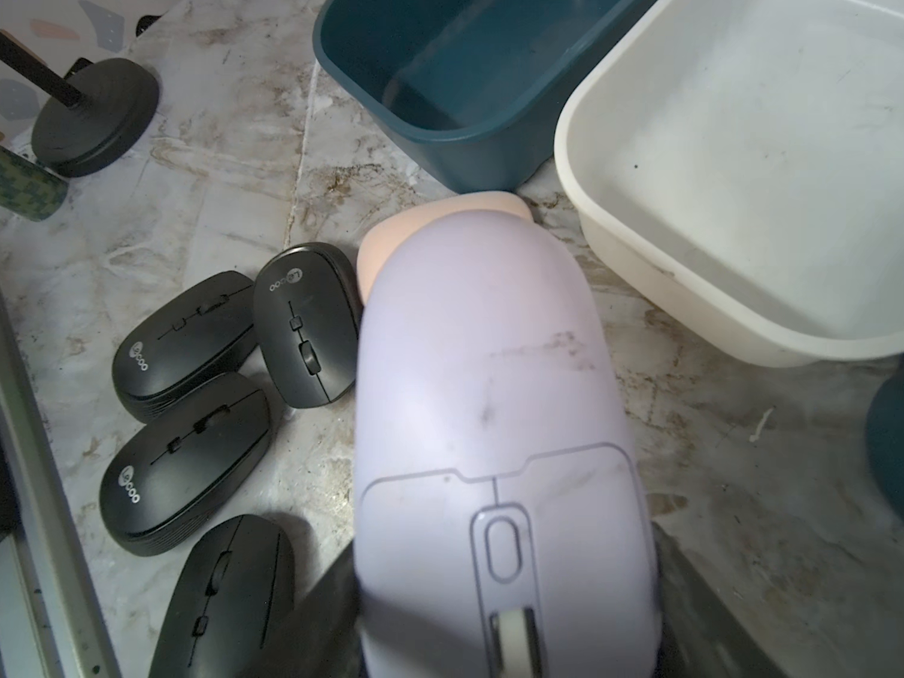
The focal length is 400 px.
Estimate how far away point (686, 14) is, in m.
0.20
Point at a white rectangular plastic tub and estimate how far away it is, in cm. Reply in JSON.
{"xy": [816, 146], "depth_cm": 21.9}
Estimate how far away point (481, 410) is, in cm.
7.0
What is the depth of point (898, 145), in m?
0.21
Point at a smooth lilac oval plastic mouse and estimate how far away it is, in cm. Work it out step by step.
Location: (487, 395)
Edge pixels: (355, 445), (632, 441)
Size in pixels = sqrt((632 - 355)^2 + (445 - 441)^2) = 277 px
Physical size: about 5.1 cm
Distance from the camera = focal length * physical size / size in pixels = 400 * 5.1 / 277 = 7.4 cm
